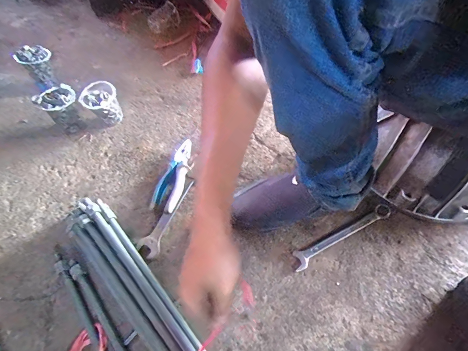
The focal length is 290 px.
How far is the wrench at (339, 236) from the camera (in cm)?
51.9
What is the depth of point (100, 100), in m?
0.607
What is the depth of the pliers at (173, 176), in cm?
57.2
